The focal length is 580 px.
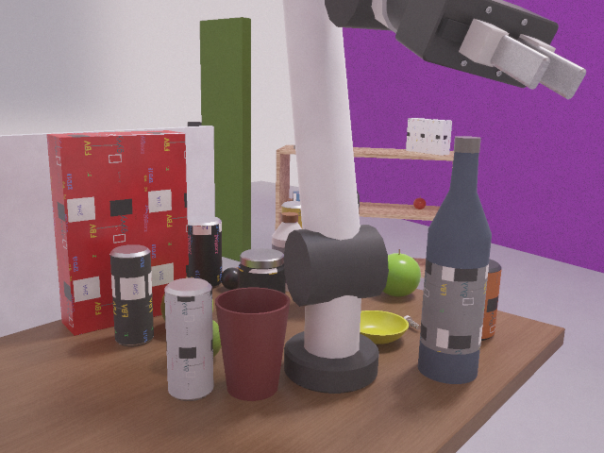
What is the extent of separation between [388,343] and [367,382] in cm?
13.8

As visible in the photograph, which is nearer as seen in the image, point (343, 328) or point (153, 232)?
point (343, 328)

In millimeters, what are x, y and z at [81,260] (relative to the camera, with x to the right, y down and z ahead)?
(-310, 49, 812)

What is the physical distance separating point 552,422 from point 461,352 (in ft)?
5.381

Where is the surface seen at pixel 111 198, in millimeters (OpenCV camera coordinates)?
(-271, -40, 822)

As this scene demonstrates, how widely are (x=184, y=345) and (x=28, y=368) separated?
23.7 centimetres

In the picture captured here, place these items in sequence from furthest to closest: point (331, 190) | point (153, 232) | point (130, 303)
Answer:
point (153, 232) > point (130, 303) > point (331, 190)

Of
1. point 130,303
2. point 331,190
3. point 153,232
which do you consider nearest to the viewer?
point 331,190

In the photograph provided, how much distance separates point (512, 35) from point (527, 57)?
0.232 feet

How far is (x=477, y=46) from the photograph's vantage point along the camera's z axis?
399mm

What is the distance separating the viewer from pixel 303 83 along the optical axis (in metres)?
0.688

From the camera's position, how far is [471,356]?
71.3 centimetres

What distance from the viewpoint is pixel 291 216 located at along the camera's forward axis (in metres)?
1.013

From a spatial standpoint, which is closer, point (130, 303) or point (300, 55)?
point (300, 55)

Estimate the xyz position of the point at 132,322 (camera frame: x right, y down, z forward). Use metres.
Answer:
(-0.231, 0.131, 0.786)

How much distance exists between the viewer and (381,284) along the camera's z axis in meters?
0.691

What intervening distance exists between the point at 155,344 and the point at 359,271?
1.061 feet

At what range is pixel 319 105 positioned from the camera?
0.681 meters

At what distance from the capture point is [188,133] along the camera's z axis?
1.310 m

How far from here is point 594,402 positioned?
7.278 feet

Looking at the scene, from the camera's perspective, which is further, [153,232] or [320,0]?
[153,232]

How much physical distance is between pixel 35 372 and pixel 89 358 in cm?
6.7

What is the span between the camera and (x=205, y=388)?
2.183 ft
